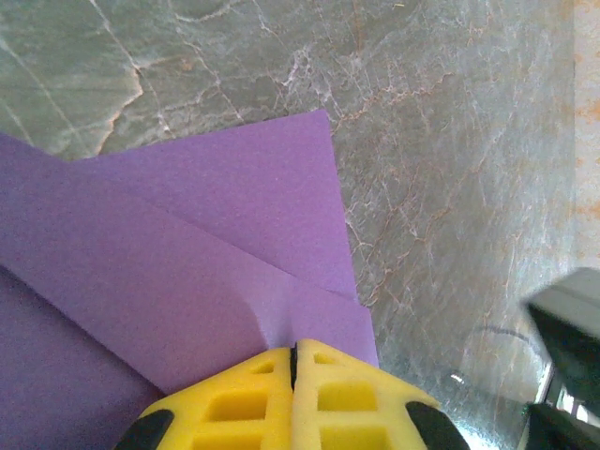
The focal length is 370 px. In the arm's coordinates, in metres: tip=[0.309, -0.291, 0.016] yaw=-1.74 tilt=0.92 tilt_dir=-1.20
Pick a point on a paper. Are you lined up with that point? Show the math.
Paper: at (105, 234)
Where the gripper would land if lowered vertically: (283, 356)
Offset right in the image ≈ -0.044 m
Offset up in the image ≈ 0.034 m
Image right, in the arm's axes = (cos(yaw), sin(yaw)) = (cos(-1.74), sin(-1.74)) = (-0.168, -0.986)
Image up, in the arm's axes = (-sin(yaw), cos(yaw)) = (0.986, -0.168)
Move = offset right * image right + offset up * image up = -0.044 * (-0.168, -0.986) + 0.034 * (0.986, -0.168) = (0.041, 0.038) m
Goal = tip + move = (0.309, -0.291) + (0.041, 0.038) = (0.350, -0.253) m
Distance to move = sqrt(0.041^2 + 0.038^2) = 0.056 m
Lined up (within 0.02 m)? 0.056 >= 0.02, so no
